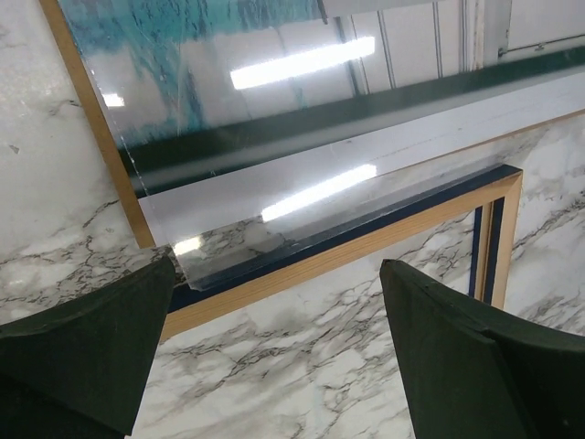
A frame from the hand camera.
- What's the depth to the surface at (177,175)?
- 167 mm
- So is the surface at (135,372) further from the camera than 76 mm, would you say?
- Yes
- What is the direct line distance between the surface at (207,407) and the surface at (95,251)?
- 139 mm
